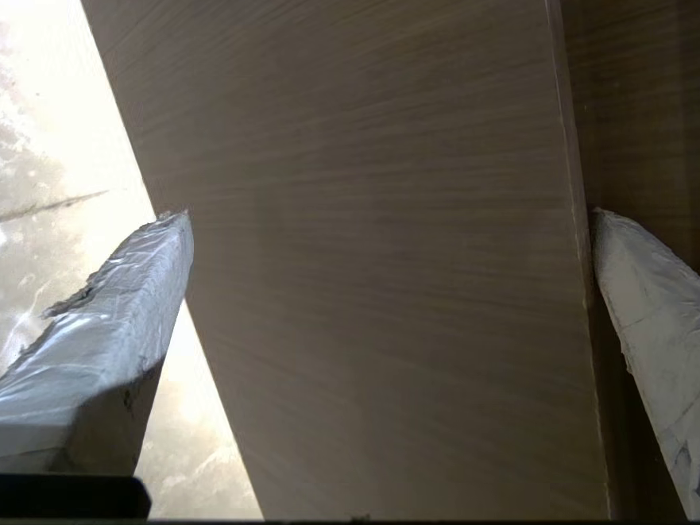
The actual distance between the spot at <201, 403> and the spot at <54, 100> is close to 33 cm.
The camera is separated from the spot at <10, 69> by 43 cm.
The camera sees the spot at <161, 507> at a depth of 54 cm.
